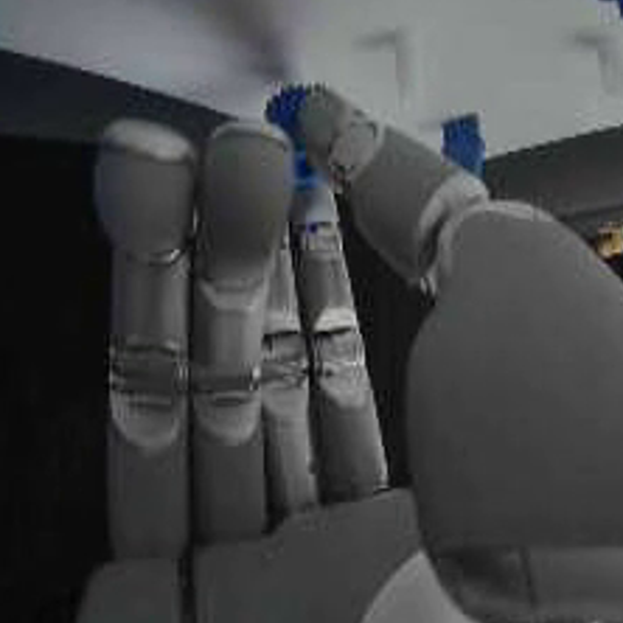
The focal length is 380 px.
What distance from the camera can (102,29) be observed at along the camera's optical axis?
88mm

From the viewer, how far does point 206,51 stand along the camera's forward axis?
10.7 centimetres

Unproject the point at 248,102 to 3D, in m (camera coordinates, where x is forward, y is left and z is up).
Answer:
(0.141, 0.027, 0.065)

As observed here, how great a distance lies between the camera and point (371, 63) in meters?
0.121

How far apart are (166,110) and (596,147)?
276 mm

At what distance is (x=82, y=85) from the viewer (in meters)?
0.116

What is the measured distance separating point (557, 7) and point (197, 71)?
11.8cm

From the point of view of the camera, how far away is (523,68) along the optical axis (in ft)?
0.392

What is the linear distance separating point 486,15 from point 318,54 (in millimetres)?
56

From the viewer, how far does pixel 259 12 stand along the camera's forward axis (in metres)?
0.093

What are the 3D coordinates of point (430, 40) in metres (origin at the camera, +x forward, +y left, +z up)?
(0.107, -0.037, 0.072)

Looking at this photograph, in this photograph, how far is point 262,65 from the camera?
11.9cm

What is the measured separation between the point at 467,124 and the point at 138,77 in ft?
0.461

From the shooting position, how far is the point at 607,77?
0.313ft

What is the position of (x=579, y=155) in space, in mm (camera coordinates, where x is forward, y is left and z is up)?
(232, -204, 96)

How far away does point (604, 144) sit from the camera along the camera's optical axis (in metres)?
0.206
